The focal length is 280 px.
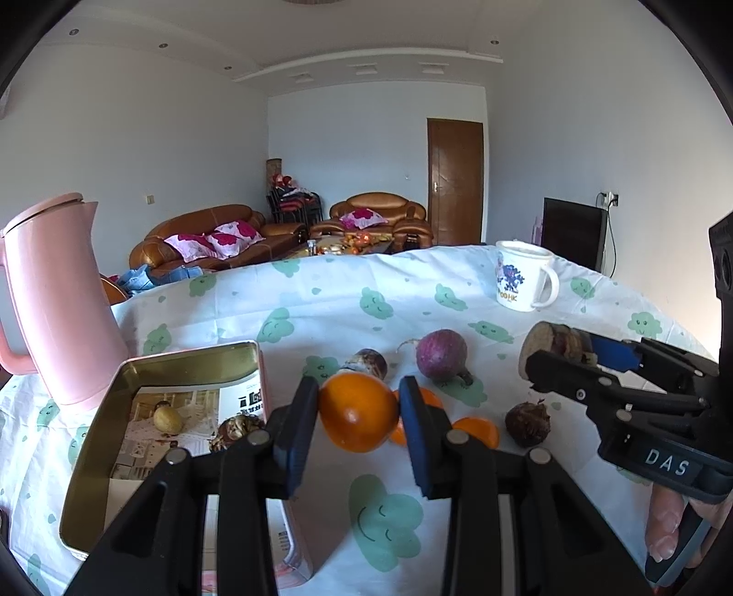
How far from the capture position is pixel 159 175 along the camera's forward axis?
81.72 inches

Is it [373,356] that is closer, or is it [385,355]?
[373,356]

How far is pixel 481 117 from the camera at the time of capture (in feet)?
10.662

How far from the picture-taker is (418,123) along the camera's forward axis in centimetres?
348.7

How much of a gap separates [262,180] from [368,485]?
4.679 m

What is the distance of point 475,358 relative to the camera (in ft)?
0.939

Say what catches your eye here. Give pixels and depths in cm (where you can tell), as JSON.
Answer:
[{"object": "open tin", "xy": [110, 412]}, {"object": "orange", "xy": [359, 411], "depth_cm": 10.7}]

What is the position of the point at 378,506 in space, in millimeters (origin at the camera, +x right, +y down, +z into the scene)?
(12, 121, 145)

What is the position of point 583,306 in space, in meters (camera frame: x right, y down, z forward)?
(0.381, -0.013, 0.362)

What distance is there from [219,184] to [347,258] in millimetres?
3518

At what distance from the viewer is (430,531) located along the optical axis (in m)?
0.126

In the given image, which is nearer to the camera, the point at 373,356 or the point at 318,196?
the point at 373,356

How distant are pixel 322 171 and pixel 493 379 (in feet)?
14.704

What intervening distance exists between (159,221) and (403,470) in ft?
10.127

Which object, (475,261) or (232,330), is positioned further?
(475,261)

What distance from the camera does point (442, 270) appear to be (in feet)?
1.499

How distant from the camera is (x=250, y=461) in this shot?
65 mm

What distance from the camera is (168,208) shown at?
7.562 ft
